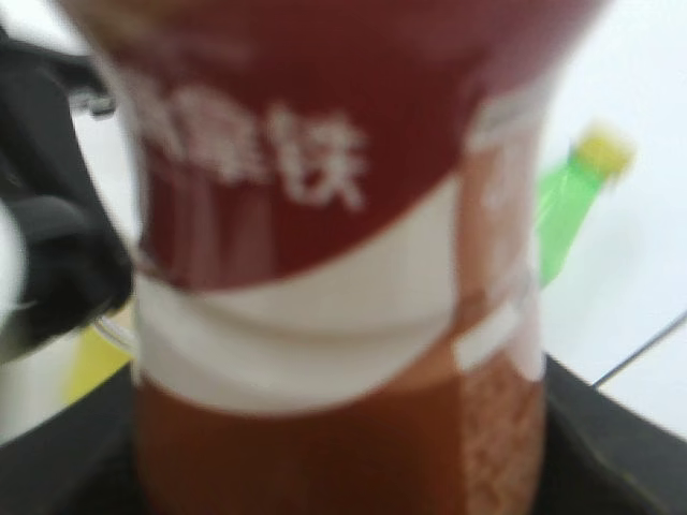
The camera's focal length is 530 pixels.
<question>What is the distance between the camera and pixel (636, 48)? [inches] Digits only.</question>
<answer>16.4</answer>
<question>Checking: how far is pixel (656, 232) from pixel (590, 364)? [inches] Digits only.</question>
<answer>4.5</answer>
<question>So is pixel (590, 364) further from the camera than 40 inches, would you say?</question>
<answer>no</answer>
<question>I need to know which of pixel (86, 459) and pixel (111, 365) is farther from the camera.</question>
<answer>pixel (111, 365)</answer>
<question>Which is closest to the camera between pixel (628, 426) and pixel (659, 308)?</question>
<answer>pixel (628, 426)</answer>
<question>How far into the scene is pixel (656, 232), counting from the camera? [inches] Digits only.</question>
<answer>16.3</answer>
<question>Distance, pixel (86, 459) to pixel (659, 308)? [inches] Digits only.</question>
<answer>17.4</answer>
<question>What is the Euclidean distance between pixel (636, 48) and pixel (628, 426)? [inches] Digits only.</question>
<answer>16.9</answer>
